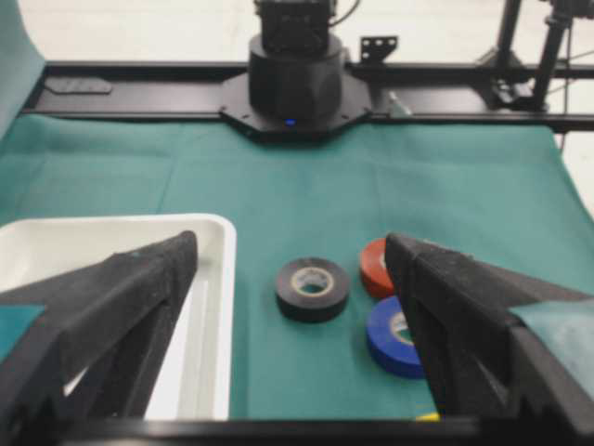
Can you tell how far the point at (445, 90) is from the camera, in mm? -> Roughly 883 millimeters
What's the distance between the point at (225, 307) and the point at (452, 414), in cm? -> Roughly 35.9 centimeters
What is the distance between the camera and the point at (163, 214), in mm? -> Roughly 635 millimeters
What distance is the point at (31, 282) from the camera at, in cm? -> Roughly 54.7 centimeters
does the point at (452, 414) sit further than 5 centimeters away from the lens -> Yes
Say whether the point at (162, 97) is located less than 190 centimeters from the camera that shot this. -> Yes
